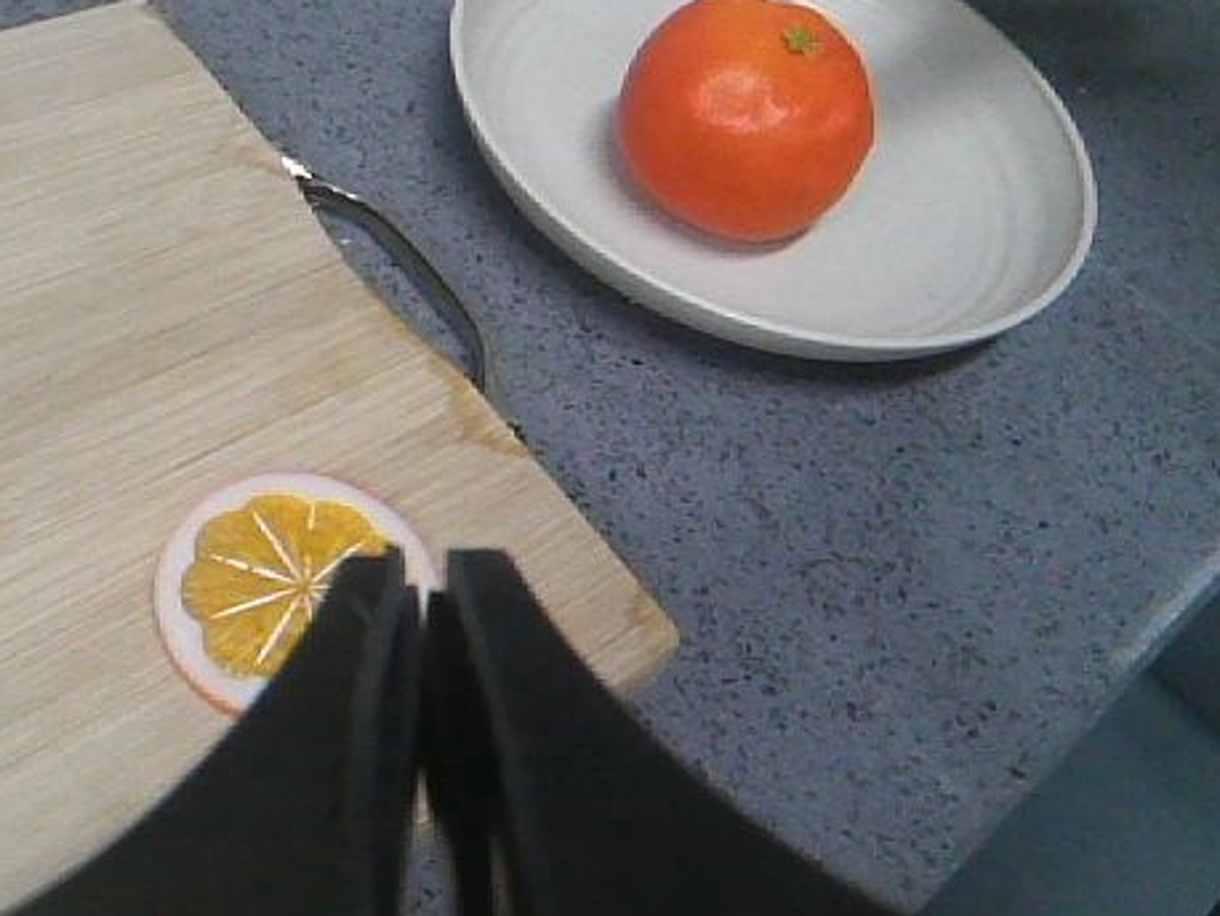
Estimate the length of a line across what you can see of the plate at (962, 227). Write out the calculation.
Real size: about 19.4 cm
Opposite edges: (456, 1), (1081, 261)
Size in the image = sqrt((1081 - 456)^2 + (261 - 1)^2) = 677 px
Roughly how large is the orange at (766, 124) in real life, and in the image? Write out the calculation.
Real size: about 6.9 cm
Opposite edges: (634, 58), (858, 170)
Size in the image = sqrt((858 - 634)^2 + (170 - 58)^2) = 250 px
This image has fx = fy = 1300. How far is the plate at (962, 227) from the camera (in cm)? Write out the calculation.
Depth = focal length * real size / size in the image = 1300 * 19.4 / 677 = 37.3 cm
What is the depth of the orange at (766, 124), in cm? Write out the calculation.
Depth = focal length * real size / size in the image = 1300 * 6.9 / 250 = 35.9 cm
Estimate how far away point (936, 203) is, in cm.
41.9
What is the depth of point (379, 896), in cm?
8.3
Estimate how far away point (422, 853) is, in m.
0.225
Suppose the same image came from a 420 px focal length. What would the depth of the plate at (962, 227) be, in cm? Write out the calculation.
Depth = focal length * real size / size in the image = 420 * 19.4 / 677 = 12.0 cm
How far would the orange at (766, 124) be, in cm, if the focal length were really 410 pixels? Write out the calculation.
Depth = focal length * real size / size in the image = 410 * 6.9 / 250 = 11.3 cm
